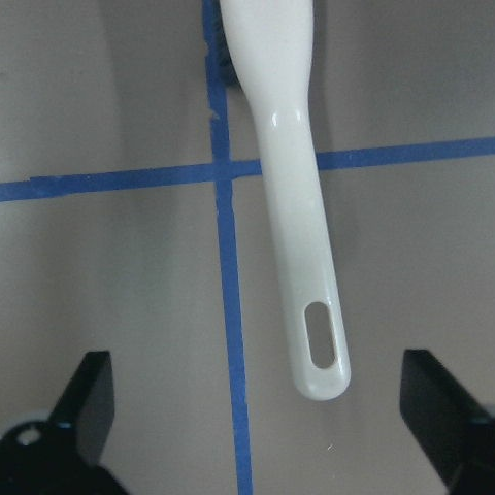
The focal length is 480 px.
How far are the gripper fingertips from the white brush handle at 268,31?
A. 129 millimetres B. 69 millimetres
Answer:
A
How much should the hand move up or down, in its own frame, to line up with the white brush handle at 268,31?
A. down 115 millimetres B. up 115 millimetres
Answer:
B
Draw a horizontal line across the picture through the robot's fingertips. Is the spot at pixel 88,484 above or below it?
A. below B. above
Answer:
A
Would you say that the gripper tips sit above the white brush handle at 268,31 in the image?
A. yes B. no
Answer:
B
